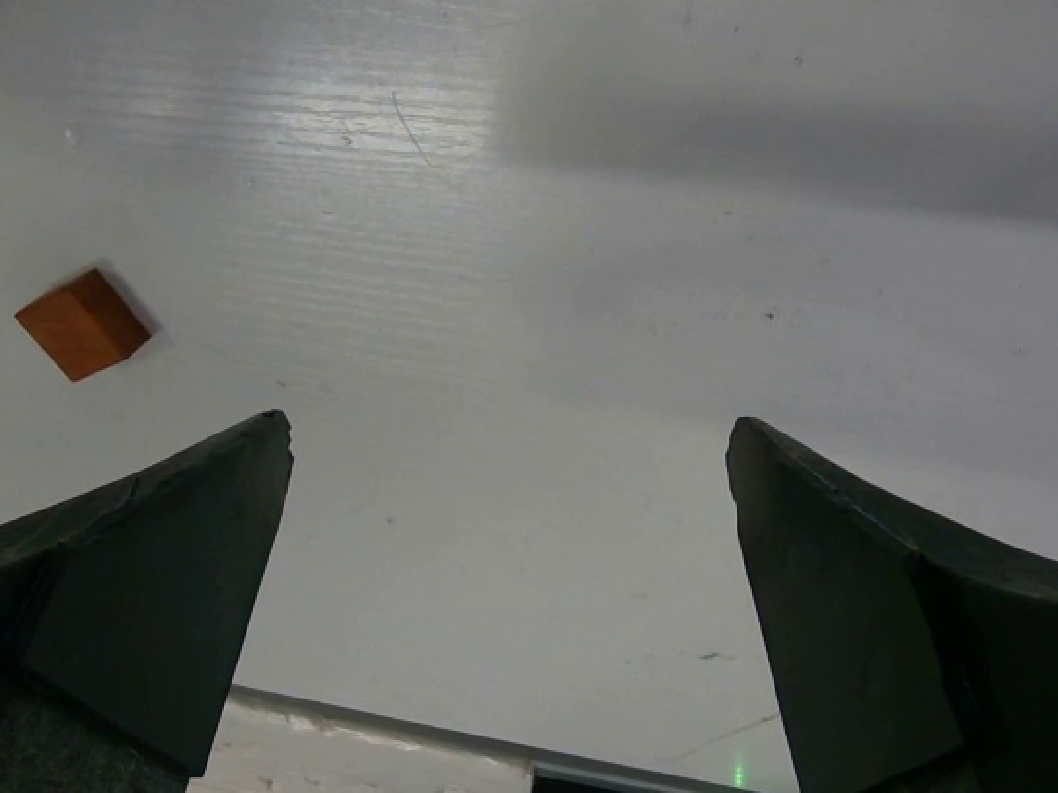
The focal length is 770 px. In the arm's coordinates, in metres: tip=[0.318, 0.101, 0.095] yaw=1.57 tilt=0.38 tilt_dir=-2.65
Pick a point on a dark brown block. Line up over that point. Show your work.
Dark brown block: at (82, 322)
Where the gripper would land: (572, 251)
Gap right in the picture ≈ -0.160 m
Gap up in the picture ≈ -0.031 m
Picture right, in the arm's axes = (cos(yaw), sin(yaw)) = (cos(1.57), sin(1.57)) = (0.001, 1.000)
Picture up, in the arm's axes = (-sin(yaw), cos(yaw)) = (-1.000, 0.001)
Move = gap right × picture right + gap up × picture up = -0.160 × (0.001, 1.000) + (-0.031) × (-1.000, 0.001) = (0.031, -0.160) m
Target = tip + move = (0.318, 0.101) + (0.031, -0.160) = (0.349, -0.059) m
Distance to move = √(0.031² + (-0.160)²) = 0.163 m
Already lined up (within 0.02 m)? 0.163 ≥ 0.02, so no
